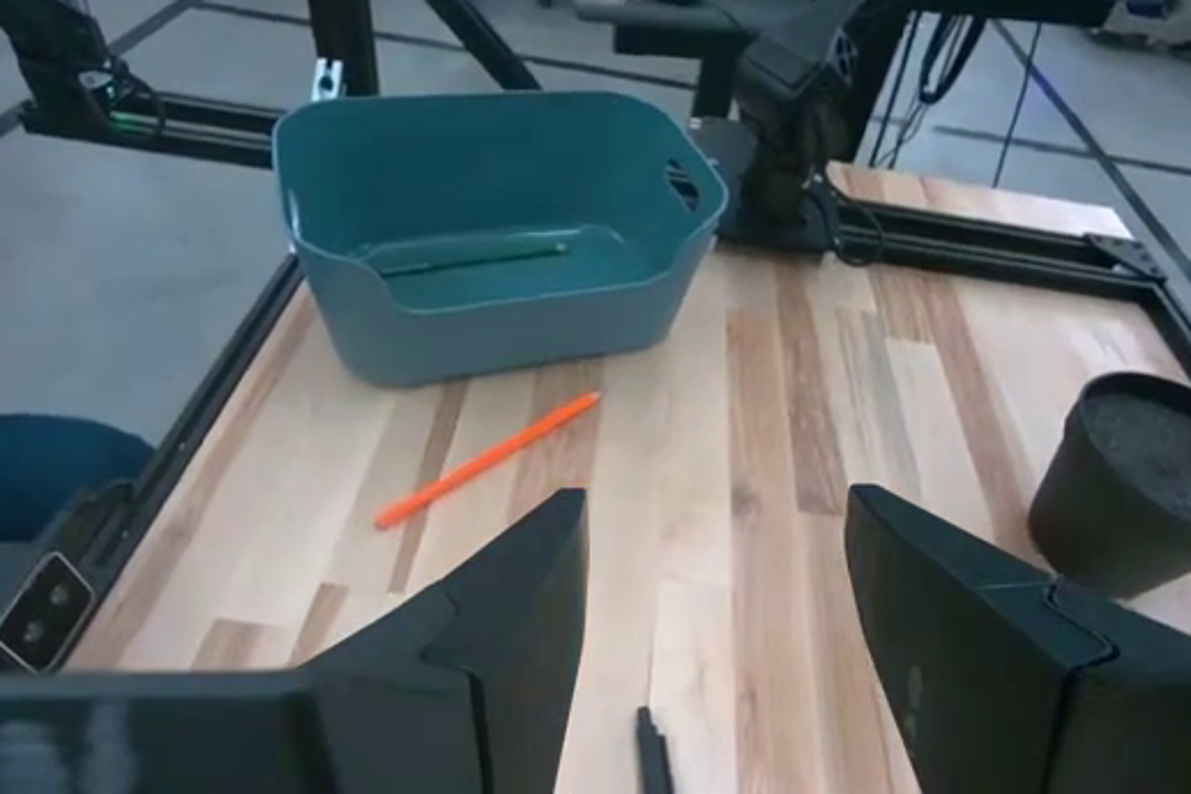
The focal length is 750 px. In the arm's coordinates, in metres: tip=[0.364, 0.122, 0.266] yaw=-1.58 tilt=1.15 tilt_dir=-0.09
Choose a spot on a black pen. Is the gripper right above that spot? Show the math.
Black pen: at (653, 735)
Spot straight below the gripper: below the image
Gap right in the image ≈ 0.041 m
Gap up in the image ≈ 0.070 m
Image right, in the arm's axes = (cos(yaw), sin(yaw)) = (cos(-1.58), sin(-1.58)) = (-0.009, -1.000)
Image up, in the arm's axes = (-sin(yaw), cos(yaw)) = (1.000, -0.009)
Move = gap right × image right + gap up × image up = 0.041 × (-0.009, -1.000) + 0.070 × (1.000, -0.009) = (0.070, -0.042) m
Target = tip + move = (0.364, 0.122) + (0.070, -0.042) = (0.434, 0.080) m
Distance to move = √(0.070² + (-0.042)²) = 0.082 m
Lined up (within 0.02 m)? 0.082 ≥ 0.02, so no
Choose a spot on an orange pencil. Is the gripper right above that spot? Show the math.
Orange pencil: at (565, 413)
Spot straight below the gripper: below the image
Gap right in the image ≈ -0.017 m
Gap up in the image ≈ 0.273 m
Image right, in the arm's axes = (cos(yaw), sin(yaw)) = (cos(-1.58), sin(-1.58)) = (-0.009, -1.000)
Image up, in the arm's axes = (-sin(yaw), cos(yaw)) = (1.000, -0.009)
Move = gap right × image right + gap up × image up = -0.017 × (-0.009, -1.000) + 0.273 × (1.000, -0.009) = (0.273, 0.015) m
Target = tip + move = (0.364, 0.122) + (0.273, 0.015) = (0.637, 0.137) m
Distance to move = √(0.273² + 0.015²) = 0.273 m
Lined up (within 0.02 m)? 0.273 ≥ 0.02, so no
